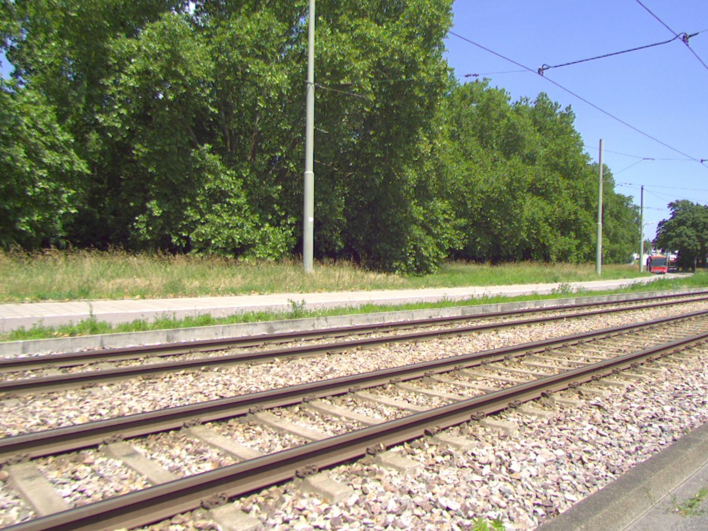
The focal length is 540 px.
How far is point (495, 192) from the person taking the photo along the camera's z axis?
5286 centimetres

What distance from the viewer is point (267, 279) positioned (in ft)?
54.7

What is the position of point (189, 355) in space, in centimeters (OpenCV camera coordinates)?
(-233, 122, 752)

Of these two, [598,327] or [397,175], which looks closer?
[598,327]

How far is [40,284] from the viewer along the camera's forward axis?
12064 mm

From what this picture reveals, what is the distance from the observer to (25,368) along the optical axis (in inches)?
247

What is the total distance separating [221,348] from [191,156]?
54.6ft

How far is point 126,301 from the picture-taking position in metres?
12.1

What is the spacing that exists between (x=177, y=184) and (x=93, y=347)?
2050cm

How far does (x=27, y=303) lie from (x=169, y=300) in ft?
9.56

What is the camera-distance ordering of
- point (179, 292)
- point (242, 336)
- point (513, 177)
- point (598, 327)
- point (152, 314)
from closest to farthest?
point (242, 336) < point (152, 314) < point (598, 327) < point (179, 292) < point (513, 177)

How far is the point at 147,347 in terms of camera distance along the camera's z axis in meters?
7.30

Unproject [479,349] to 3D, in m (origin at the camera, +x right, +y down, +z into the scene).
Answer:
(1.92, 1.25, 8.36)

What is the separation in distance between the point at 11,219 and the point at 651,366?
1938cm

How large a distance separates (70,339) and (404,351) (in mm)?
4740

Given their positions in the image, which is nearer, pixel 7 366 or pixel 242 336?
pixel 7 366

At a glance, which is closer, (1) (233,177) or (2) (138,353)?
(2) (138,353)

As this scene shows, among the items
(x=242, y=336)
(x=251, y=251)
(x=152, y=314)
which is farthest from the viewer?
(x=251, y=251)

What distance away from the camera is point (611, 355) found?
325 inches

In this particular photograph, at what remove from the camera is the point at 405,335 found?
8.78 meters

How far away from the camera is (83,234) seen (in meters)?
28.9

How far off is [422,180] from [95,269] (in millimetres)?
23508

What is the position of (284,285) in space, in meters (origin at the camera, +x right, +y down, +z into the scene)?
(-2.15, 0.61, 16.54)
